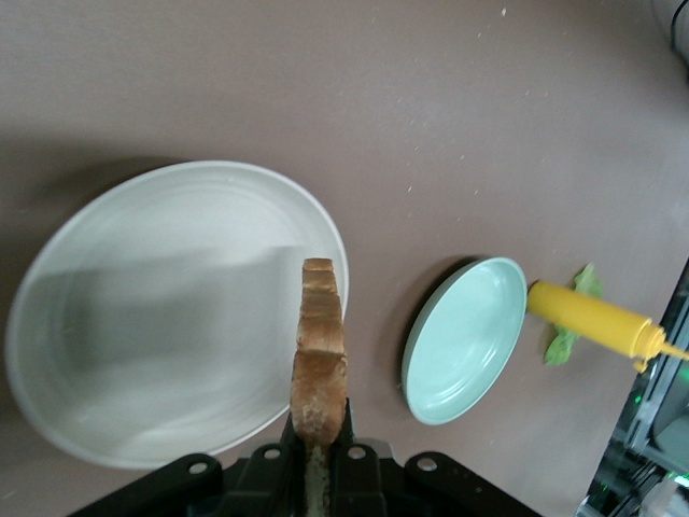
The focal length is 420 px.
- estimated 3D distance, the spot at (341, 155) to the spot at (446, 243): 17 cm
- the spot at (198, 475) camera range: 11 cm
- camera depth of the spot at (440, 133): 37 cm
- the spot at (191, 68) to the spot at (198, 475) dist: 21 cm
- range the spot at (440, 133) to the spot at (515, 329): 29 cm
